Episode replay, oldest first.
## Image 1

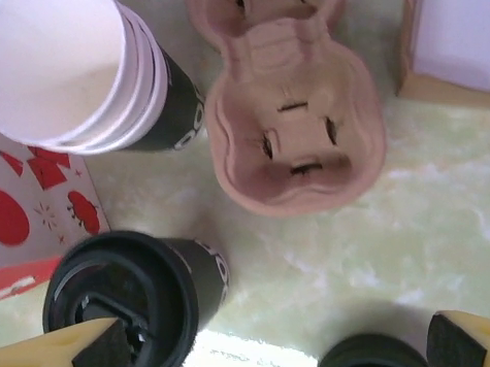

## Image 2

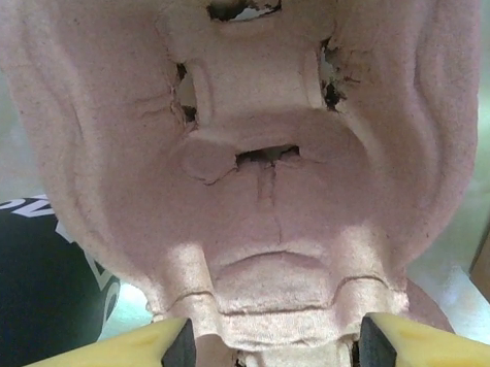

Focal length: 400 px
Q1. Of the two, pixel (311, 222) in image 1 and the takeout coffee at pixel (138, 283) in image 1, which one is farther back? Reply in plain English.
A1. Looking at pixel (311, 222) in image 1 and the takeout coffee at pixel (138, 283) in image 1, the one further back is pixel (311, 222) in image 1.

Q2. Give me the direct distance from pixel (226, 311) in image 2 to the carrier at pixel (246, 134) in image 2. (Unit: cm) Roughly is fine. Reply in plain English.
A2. In the real scene, pixel (226, 311) in image 2 and the carrier at pixel (246, 134) in image 2 are separated by 6cm, point to point.

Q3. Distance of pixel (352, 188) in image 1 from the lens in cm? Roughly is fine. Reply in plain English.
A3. The image puts pixel (352, 188) in image 1 at a depth of 23cm.

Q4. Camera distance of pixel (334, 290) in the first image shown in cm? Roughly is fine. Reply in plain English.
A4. The camera sees pixel (334, 290) in the first image shown at a depth of 30cm.

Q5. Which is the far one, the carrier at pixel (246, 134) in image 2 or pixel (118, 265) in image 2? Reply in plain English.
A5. Comparing how far the carrier at pixel (246, 134) in image 2 and pixel (118, 265) in image 2 are from the camera, the farther is the carrier at pixel (246, 134) in image 2.

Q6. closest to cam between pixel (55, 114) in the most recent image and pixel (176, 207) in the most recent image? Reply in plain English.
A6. The nearer to the camera, of pixel (55, 114) in the most recent image and pixel (176, 207) in the most recent image, is pixel (55, 114) in the most recent image.

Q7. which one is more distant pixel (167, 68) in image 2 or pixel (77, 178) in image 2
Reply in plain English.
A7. When pixel (167, 68) in image 2 and pixel (77, 178) in image 2 are compared by camera distance, the farther is pixel (167, 68) in image 2.

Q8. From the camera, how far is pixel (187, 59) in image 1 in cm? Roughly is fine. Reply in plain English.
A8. Pixel (187, 59) in image 1 sits 34cm from the camera.

